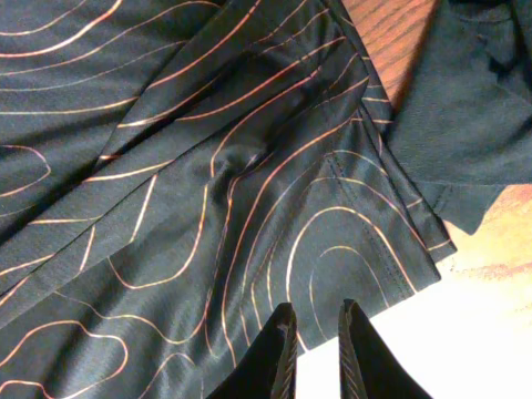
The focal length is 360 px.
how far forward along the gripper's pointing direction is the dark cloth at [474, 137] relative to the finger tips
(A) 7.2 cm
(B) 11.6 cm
A

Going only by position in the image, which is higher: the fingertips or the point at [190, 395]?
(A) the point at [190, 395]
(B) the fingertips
B

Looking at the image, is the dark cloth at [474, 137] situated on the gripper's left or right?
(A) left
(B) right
B

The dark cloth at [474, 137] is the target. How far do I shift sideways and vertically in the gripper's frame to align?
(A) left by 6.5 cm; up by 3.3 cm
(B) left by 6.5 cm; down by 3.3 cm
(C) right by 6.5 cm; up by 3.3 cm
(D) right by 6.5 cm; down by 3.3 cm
C

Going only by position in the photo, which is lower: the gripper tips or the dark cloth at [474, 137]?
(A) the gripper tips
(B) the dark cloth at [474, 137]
A

